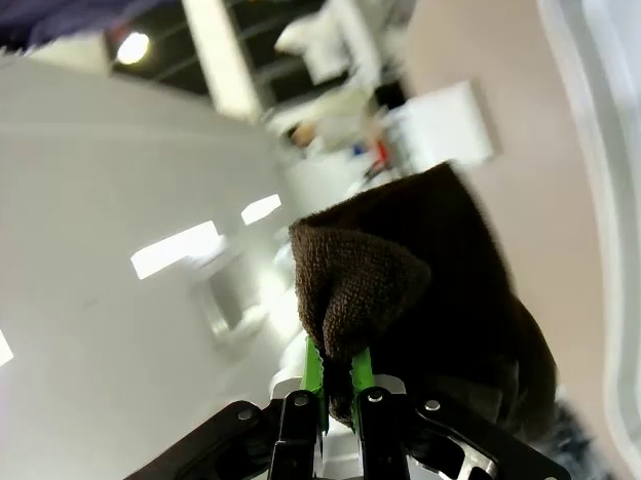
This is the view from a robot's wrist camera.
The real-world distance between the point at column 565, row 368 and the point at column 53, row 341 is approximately 206 centimeters.
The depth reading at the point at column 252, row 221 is 450 centimeters.
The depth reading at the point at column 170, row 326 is 248 centimeters.
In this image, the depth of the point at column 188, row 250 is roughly 301 centimeters.
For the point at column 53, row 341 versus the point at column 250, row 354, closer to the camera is the point at column 53, row 341.
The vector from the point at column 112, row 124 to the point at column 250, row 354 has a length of 238 centimeters.
